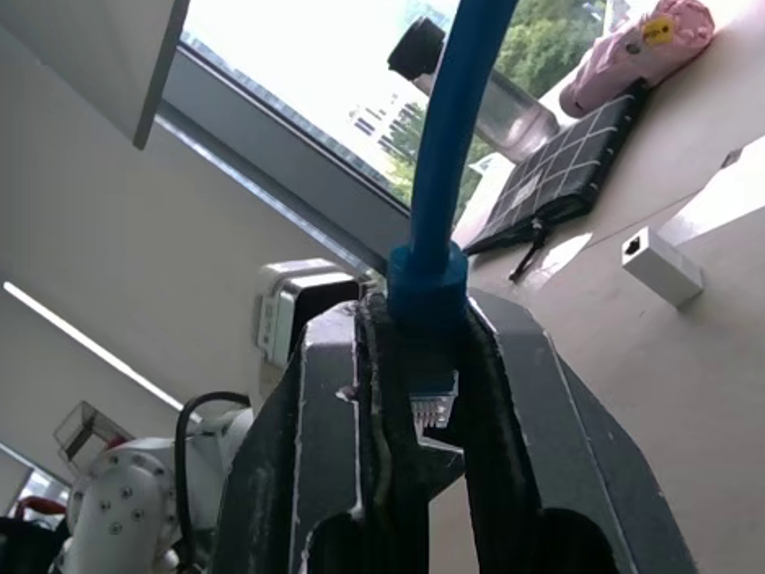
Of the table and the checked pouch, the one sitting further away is the checked pouch.
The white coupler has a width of 2 centimeters.
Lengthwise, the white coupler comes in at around 4 centimeters.
